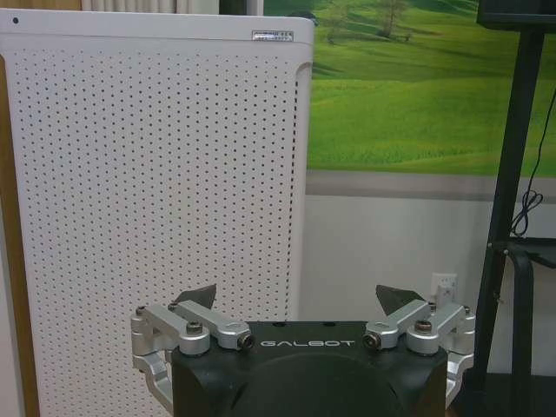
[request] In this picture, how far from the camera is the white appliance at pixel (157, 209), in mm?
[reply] Maybe 642 millimeters.
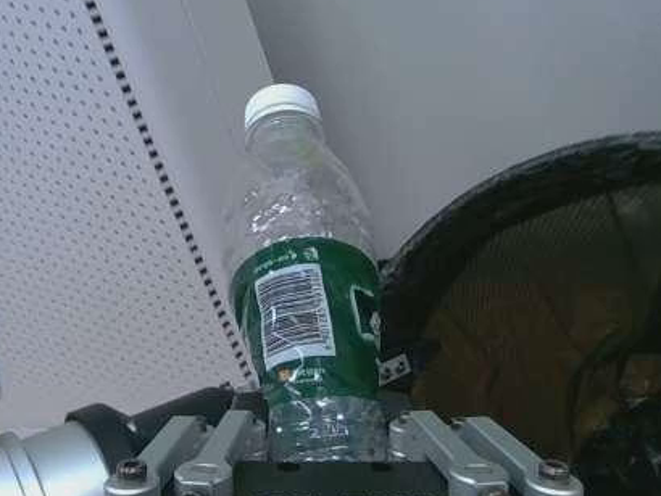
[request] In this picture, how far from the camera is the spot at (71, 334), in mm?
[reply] Maybe 810 millimeters.
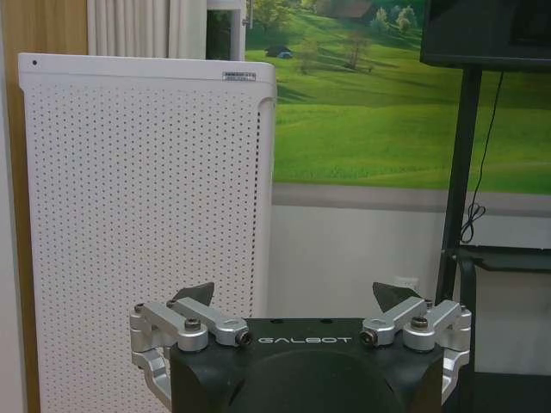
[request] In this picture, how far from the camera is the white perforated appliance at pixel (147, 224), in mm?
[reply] Maybe 770 millimeters.
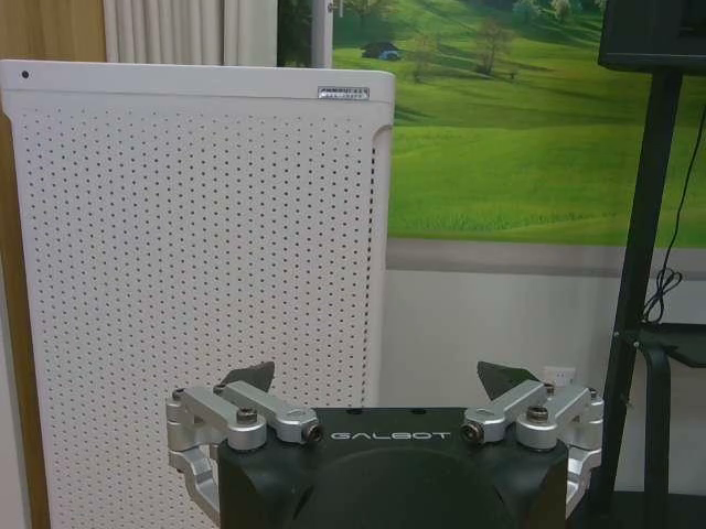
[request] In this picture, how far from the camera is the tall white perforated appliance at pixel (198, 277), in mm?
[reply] Maybe 648 millimeters.
